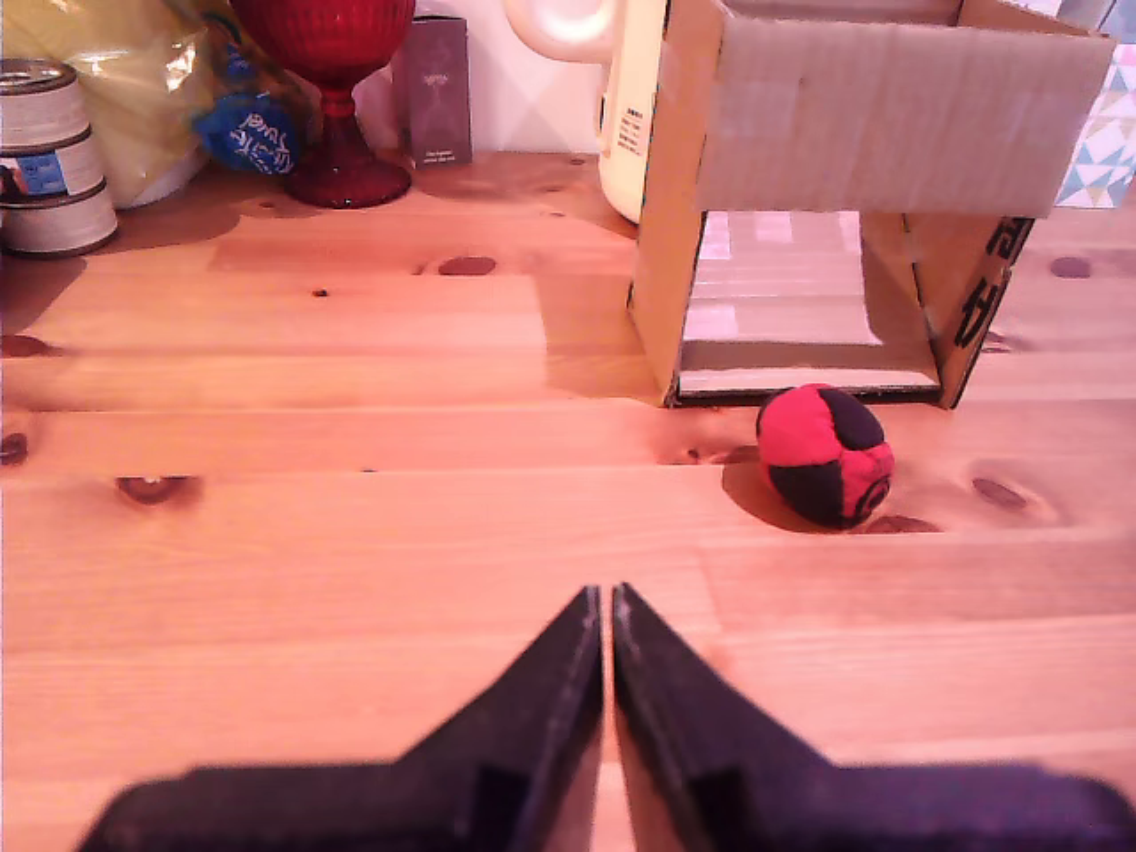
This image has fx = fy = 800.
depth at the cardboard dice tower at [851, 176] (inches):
13.0
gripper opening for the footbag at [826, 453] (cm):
6.1
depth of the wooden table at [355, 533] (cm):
32.0
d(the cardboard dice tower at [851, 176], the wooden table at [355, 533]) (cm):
24.8
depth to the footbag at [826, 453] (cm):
32.0
